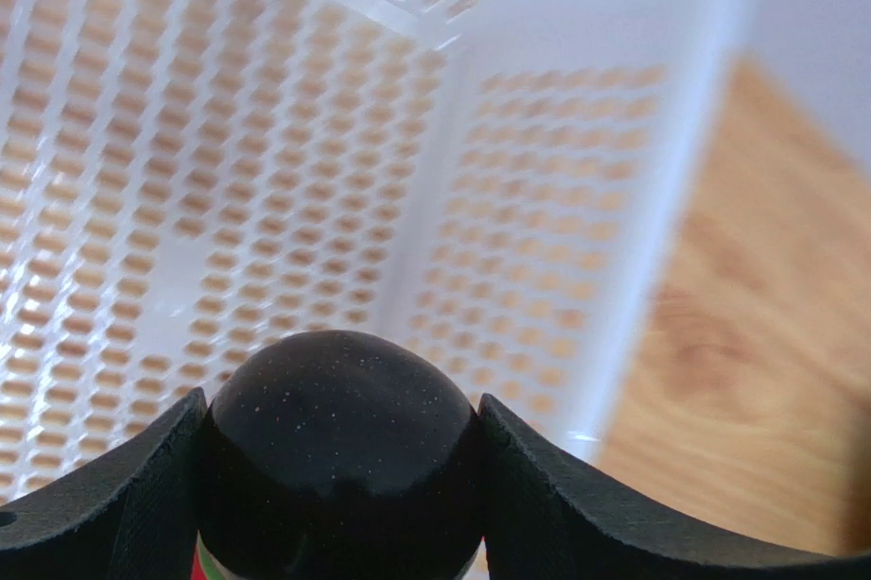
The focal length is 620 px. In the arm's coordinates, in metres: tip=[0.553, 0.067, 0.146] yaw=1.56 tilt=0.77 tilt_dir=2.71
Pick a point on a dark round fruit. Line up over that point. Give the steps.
Dark round fruit: pixel (338, 448)
Spot straight below the gripper: (346, 406)
Error right in the picture ≈ -0.015 m
Error up in the picture ≈ 0.004 m
Picture right, in the arm's axes = (cos(yaw), sin(yaw)) = (cos(1.56), sin(1.56)) = (0.011, 1.000)
Picture up, in the arm's axes = (-sin(yaw), cos(yaw)) = (-1.000, 0.011)
Move = error right × picture right + error up × picture up = -0.015 × (0.011, 1.000) + 0.004 × (-1.000, 0.011) = (-0.004, -0.015) m
New position = tip + move = (0.553, 0.067) + (-0.004, -0.015) = (0.549, 0.052) m
Distance to move = √((-0.004)² + (-0.015)²) = 0.016 m
Lined up already (within 0.02 m)? 0.016 < 0.02, so yes
